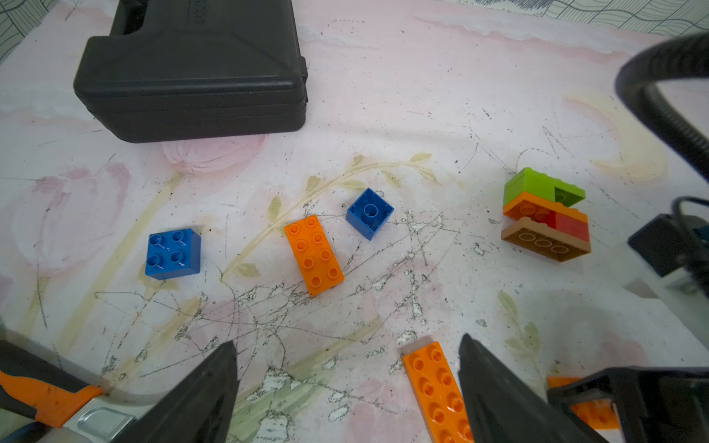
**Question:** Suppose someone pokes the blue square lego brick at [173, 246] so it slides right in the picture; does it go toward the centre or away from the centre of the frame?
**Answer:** Toward the centre.

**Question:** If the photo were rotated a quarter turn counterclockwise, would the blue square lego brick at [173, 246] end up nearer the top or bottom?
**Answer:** Bottom.

